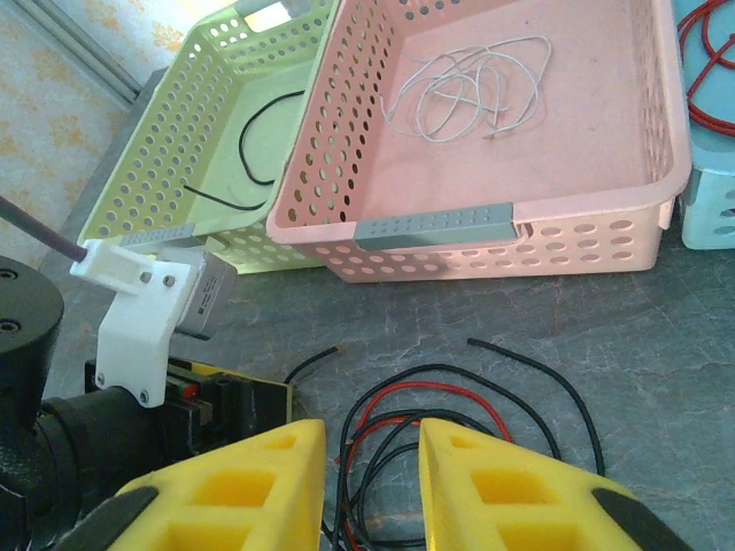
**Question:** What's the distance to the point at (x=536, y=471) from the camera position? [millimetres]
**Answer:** 69 mm.

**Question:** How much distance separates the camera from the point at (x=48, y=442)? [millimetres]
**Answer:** 165 mm.

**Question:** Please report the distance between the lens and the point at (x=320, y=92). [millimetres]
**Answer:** 318 mm.

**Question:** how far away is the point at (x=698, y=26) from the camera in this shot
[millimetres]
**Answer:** 292 mm.

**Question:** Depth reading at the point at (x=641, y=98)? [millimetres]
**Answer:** 278 mm.

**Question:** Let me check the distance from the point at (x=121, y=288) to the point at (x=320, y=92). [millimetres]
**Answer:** 194 mm.

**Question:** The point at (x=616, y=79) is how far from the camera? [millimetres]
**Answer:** 299 mm.

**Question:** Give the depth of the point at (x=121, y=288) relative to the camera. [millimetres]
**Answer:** 201 mm.

